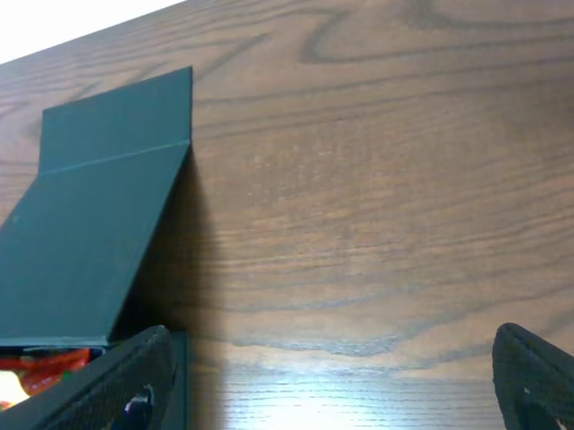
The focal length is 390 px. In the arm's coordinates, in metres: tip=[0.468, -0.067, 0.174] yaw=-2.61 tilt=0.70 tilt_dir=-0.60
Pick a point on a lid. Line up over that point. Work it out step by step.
Lid: at (42, 292)
Where the gripper would land: (418, 314)
Gap right in the image ≈ -0.280 m
Gap up in the image ≈ 0.011 m
Image right, in the arm's axes = (cos(yaw), sin(yaw)) = (cos(-2.61), sin(-2.61)) = (-0.862, -0.507)
Image up, in the arm's axes = (-sin(yaw), cos(yaw)) = (0.507, -0.862)
Move = gap right × image right + gap up × image up = -0.280 × (-0.862, -0.507) + 0.011 × (0.507, -0.862) = (0.247, 0.132) m
Goal = tip + move = (0.468, -0.067) + (0.247, 0.132) = (0.715, 0.065) m
Length of the move = √(0.247² + 0.132²) = 0.280 m
Already lined up (within 0.02 m)? 0.280 ≥ 0.02, so no
